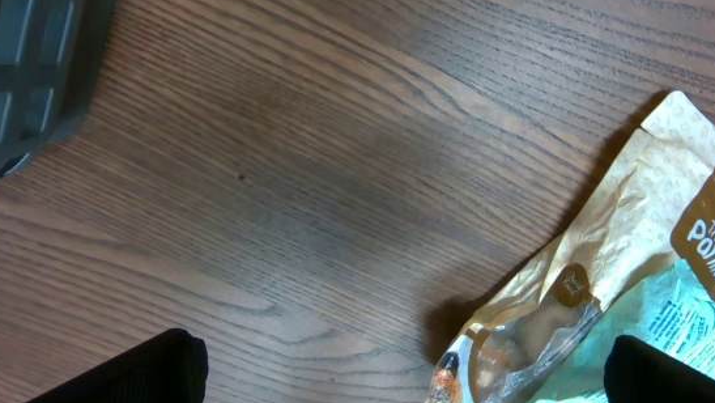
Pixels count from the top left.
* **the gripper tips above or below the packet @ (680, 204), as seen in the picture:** Below
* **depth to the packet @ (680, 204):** 219 millimetres
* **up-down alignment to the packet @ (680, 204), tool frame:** 25 millimetres down
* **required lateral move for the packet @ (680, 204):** Right
